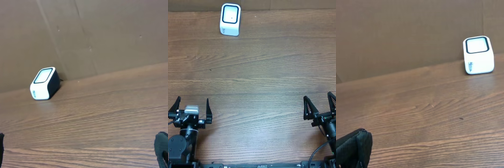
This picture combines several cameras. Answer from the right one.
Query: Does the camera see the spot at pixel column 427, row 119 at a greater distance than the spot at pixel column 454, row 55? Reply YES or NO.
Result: NO
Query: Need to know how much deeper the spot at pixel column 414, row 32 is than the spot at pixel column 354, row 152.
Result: About 51.0 cm
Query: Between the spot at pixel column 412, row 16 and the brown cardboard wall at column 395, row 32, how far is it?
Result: About 9.4 cm
